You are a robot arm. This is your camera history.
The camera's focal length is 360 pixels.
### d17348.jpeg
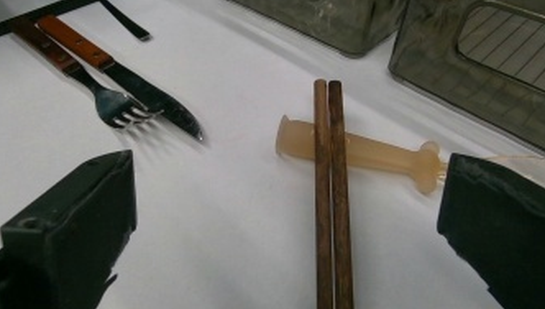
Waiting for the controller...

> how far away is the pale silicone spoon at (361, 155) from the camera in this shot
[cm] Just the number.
17.8
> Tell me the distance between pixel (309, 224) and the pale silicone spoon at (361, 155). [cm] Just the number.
4.4
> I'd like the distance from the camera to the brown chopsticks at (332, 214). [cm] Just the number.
15.0
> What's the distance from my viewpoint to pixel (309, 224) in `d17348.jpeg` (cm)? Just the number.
16.5
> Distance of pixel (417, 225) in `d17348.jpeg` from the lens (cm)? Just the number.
16.3
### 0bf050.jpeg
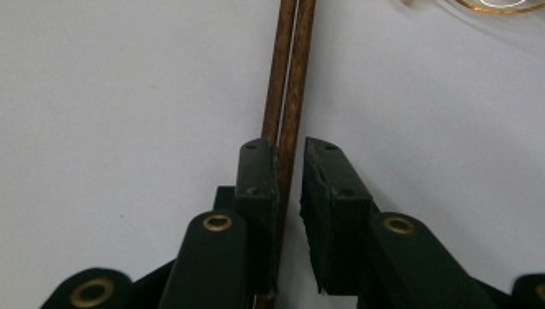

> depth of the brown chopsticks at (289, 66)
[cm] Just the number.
11.6
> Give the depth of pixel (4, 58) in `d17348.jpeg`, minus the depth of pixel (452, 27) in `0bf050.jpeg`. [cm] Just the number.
11.0
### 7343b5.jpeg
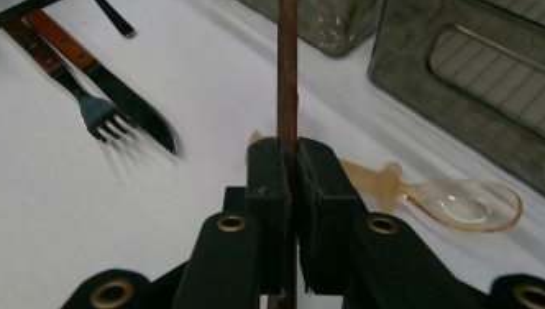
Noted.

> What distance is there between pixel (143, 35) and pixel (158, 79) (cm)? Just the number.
5.3
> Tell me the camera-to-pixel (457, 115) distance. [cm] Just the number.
18.9
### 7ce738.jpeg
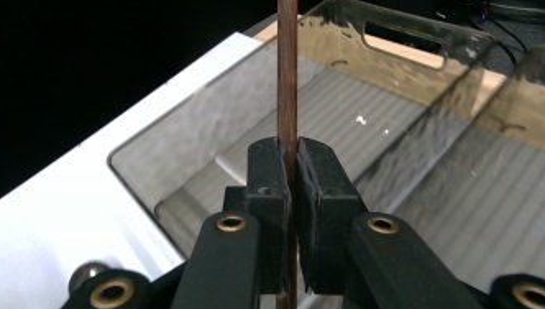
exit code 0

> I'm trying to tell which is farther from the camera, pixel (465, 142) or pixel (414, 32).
pixel (414, 32)
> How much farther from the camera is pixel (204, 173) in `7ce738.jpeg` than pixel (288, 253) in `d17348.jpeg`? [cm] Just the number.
17.3
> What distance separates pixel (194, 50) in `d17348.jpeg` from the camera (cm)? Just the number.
25.6
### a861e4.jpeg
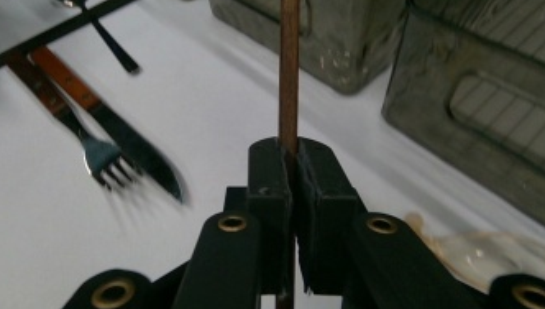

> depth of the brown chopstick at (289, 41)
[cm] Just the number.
9.0
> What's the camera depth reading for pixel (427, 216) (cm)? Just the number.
18.3
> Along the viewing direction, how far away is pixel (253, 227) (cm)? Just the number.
6.7
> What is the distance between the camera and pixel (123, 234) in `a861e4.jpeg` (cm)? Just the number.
19.2
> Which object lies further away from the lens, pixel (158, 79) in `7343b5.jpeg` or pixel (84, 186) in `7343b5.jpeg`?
pixel (158, 79) in `7343b5.jpeg`
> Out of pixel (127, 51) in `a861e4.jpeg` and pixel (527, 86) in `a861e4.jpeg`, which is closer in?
pixel (527, 86) in `a861e4.jpeg`
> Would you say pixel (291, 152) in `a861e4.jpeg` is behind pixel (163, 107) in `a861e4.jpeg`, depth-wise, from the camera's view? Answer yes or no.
No.
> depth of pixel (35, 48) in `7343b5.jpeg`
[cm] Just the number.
25.4
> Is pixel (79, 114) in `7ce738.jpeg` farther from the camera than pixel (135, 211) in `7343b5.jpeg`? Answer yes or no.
Yes.
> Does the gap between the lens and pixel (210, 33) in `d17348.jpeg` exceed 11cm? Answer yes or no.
Yes.
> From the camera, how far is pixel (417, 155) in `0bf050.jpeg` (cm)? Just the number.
13.0
